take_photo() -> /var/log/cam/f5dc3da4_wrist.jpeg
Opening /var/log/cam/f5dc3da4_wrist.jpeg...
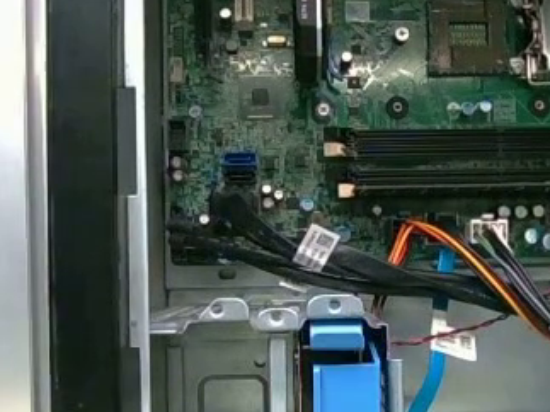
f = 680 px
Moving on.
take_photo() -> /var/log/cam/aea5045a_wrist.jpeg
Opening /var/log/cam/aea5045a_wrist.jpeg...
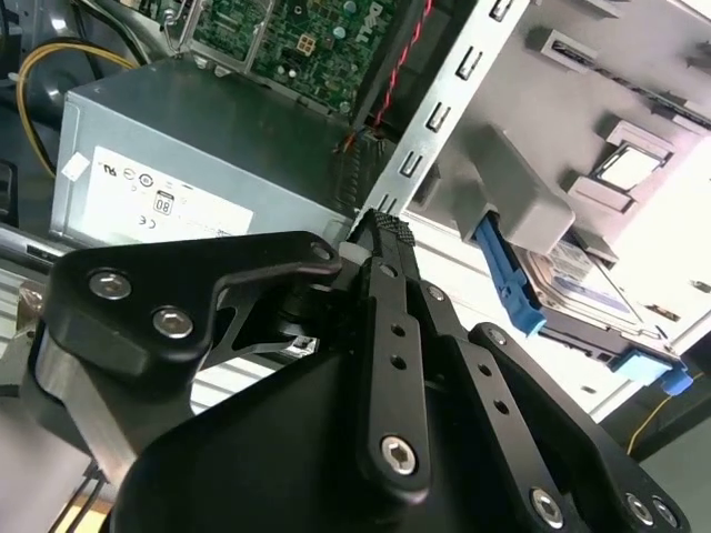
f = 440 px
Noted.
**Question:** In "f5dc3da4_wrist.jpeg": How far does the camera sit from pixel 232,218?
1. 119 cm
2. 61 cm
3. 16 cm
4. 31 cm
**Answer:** 4. 31 cm

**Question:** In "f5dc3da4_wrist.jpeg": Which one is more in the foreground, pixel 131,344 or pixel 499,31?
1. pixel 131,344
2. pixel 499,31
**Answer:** 1. pixel 131,344

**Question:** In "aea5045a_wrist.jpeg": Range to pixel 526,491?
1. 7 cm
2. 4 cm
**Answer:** 1. 7 cm

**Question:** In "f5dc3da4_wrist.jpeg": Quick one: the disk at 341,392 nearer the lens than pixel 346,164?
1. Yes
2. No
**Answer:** 1. Yes

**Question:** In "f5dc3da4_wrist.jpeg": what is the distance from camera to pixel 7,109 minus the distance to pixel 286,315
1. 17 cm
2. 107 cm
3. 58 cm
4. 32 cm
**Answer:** 1. 17 cm

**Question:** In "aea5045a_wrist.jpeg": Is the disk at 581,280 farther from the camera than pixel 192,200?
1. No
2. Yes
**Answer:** 2. Yes

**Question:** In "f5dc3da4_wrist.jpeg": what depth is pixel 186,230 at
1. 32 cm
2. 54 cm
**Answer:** 1. 32 cm

